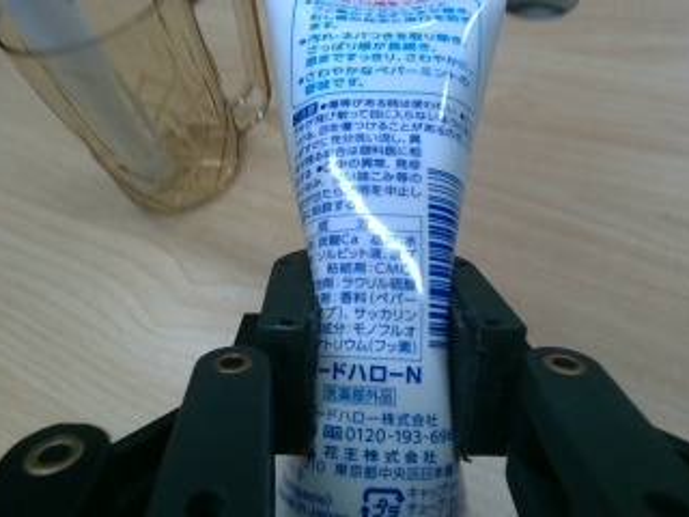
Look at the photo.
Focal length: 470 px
In the actual world, the point at (655, 39) is how far from the point at (375, 117)?
A: 101.9 cm B: 27.3 cm C: 52.8 cm D: 14.1 cm
Answer: B: 27.3 cm
Depth comparison between the white tube at (369, 184) and the point at (190, 259): which is farther?
A: the point at (190, 259) B: the white tube at (369, 184)
Answer: A: the point at (190, 259)
Which one is closer up, the point at (431, 257) or the point at (13, 235)?
A: the point at (13, 235) B: the point at (431, 257)
Answer: B: the point at (431, 257)
What's the camera's distance to the point at (50, 225)?
A: 57.9 cm B: 38.3 cm C: 25.4 cm
Answer: C: 25.4 cm
How much farther than the point at (375, 117) is the point at (31, 158) from the camera?
A: 20.7 cm B: 42.4 cm
Answer: A: 20.7 cm
Estimate the distance between the camera and the point at (655, 39).
A: 61.6 cm B: 17.7 cm C: 40.6 cm D: 26.8 cm
Answer: D: 26.8 cm
